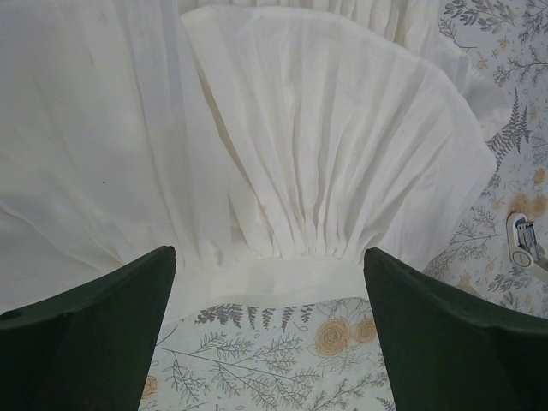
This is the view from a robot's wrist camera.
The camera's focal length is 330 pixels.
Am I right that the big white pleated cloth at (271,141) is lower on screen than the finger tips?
No.
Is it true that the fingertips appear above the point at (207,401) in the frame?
Yes.
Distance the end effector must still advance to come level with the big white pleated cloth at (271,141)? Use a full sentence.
Along where the gripper points, the separation between its tips and the big white pleated cloth at (271,141) is 10.6 cm.
